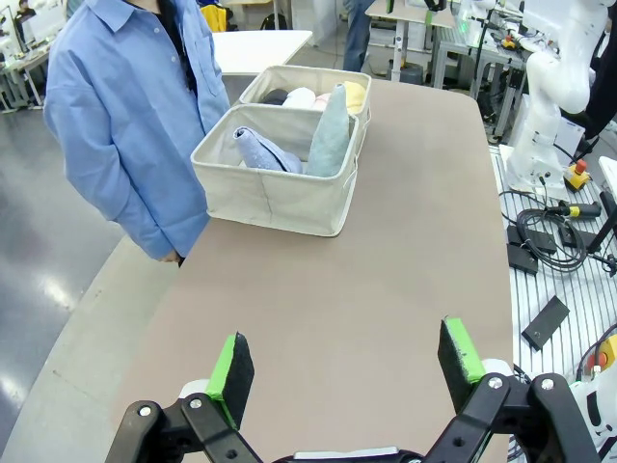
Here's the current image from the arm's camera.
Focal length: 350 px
So how far is point (365, 122) from point (576, 272)?
[A] 68.9 centimetres [B] 98.8 centimetres
A
Quick one: depth of point (365, 122)?
[A] 80.0 centimetres [B] 43.6 centimetres [C] 146.9 centimetres [D] 269.8 centimetres
A
Point (494, 127) and point (294, 446): which one is nearer to the camera?
[A] point (494, 127) [B] point (294, 446)
B
Check whether the distance from the camera to point (547, 275) is below 53 centimetres.
[A] No [B] Yes
A
How far does point (388, 245) lie from the point of view of this shot?
[A] 129.7 centimetres [B] 63.4 centimetres
B
Where along the depth axis is point (576, 272), counting from the camera?
[A] 156.3 centimetres [B] 332.7 centimetres [C] 708.1 centimetres [D] 73.5 centimetres
D
How far into the scene is point (247, 333), counting from the camera?
[A] 32.6 centimetres [B] 85.8 centimetres [C] 52.9 centimetres
C
